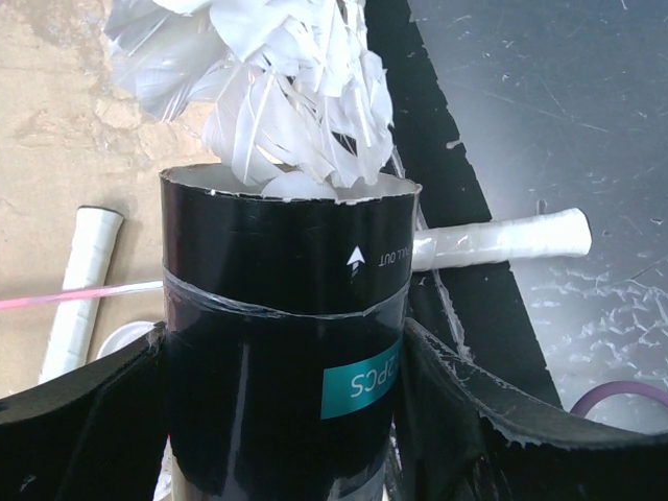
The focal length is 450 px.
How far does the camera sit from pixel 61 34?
1.222 feet

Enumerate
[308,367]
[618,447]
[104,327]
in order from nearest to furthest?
[618,447], [308,367], [104,327]

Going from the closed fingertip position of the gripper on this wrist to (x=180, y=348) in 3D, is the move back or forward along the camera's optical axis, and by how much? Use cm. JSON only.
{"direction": "back", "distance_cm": 4.3}

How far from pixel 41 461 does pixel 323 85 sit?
8.7 centimetres

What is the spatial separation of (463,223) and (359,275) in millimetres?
230

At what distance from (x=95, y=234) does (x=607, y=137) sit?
14.29 inches

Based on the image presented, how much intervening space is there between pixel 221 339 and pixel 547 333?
25.5 cm

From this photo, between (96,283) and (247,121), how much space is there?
260 mm

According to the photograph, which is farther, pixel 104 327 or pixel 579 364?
pixel 104 327

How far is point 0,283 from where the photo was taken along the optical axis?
1.087 ft

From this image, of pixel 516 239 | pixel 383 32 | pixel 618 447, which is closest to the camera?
pixel 618 447

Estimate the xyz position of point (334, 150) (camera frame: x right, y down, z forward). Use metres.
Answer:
(0.000, -0.023, 0.104)

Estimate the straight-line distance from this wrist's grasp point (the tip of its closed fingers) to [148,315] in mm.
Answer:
209

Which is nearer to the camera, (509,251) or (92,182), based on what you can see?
(509,251)

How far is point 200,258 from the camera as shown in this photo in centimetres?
9.3

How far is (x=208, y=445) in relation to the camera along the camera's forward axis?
0.345ft

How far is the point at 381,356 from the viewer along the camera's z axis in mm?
107

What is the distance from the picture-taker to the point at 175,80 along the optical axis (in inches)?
4.24

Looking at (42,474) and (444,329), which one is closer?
(42,474)

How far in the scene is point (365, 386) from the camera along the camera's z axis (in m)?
0.105

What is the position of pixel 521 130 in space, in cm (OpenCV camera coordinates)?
(13.1, -8.4, 31.8)

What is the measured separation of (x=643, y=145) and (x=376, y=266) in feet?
0.991

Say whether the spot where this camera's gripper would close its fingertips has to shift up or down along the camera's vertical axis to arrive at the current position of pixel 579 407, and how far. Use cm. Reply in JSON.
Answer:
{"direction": "down", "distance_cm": 7.1}

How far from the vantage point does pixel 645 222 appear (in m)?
0.300

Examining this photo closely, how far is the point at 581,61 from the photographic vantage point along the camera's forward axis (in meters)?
0.325

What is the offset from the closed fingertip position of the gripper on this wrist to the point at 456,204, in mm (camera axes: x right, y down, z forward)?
(97, -58, 164)

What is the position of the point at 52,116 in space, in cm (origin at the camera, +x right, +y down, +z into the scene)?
(-23.0, -11.0, 35.7)
